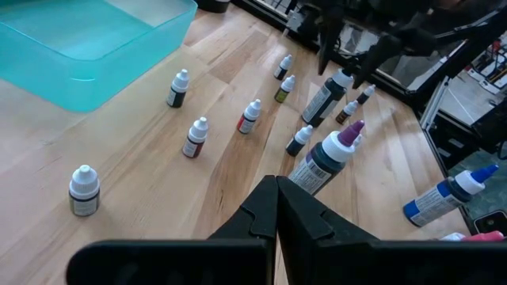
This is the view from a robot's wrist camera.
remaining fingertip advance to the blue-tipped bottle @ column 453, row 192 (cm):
18
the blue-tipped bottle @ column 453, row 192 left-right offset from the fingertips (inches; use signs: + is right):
9
